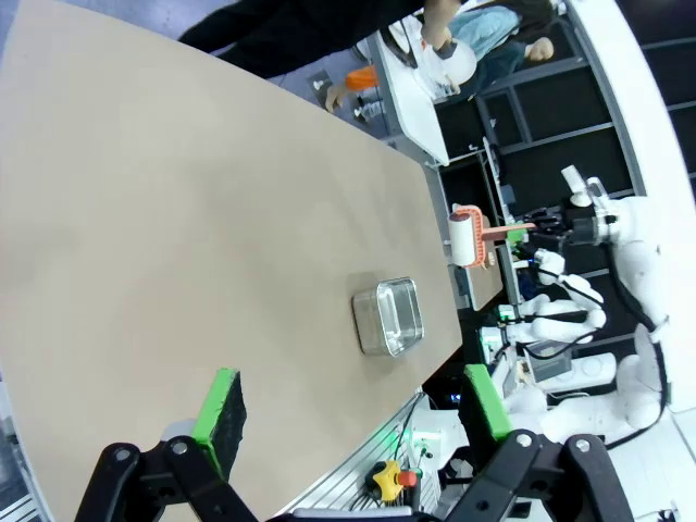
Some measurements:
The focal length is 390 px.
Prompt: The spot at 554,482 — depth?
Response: approx. 0.09 m

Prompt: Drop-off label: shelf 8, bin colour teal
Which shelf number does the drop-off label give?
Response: Shelf 8

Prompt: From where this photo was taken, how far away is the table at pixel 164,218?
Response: approx. 0.37 m

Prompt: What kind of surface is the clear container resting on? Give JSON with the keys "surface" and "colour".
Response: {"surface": "tabletop", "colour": "tan"}

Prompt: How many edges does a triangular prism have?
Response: Nine edges

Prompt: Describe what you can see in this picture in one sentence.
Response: A clear rectangular container sits on a tan tabletop in front of your green-tipped gripper fingers, with white robot arms, an orange-and-white tool and people in the background.

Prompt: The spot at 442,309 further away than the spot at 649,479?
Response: no

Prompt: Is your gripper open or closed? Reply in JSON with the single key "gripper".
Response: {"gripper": "open"}

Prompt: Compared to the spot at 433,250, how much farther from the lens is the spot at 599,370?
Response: approx. 2.75 m

